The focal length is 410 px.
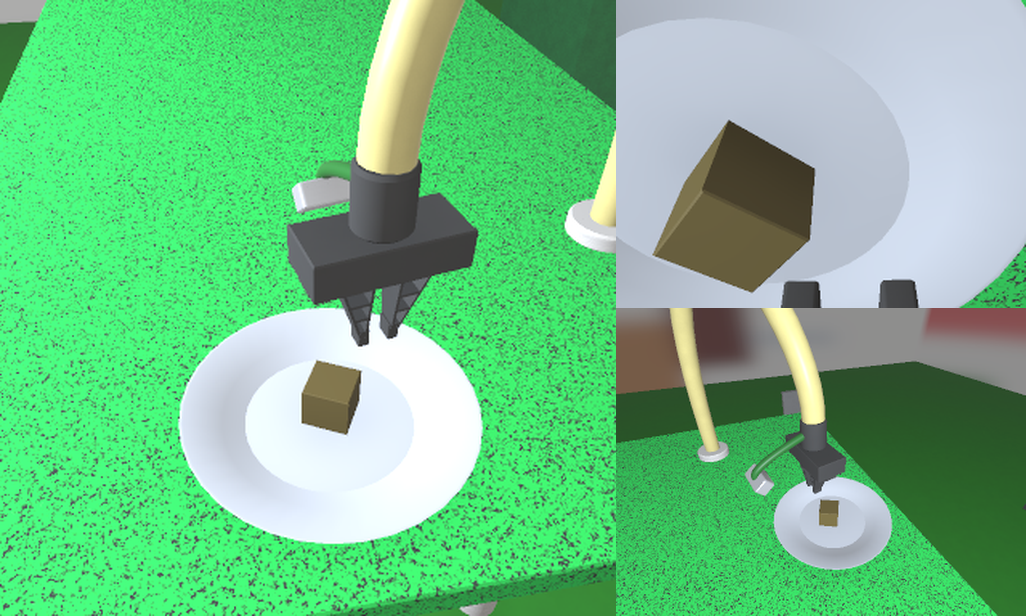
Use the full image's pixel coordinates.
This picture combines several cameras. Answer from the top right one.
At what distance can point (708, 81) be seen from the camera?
0.495 feet

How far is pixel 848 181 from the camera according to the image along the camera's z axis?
17.7cm

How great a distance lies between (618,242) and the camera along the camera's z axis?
8.15 inches

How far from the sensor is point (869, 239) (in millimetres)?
201

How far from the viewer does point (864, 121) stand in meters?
0.158

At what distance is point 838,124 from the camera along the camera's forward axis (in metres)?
0.159
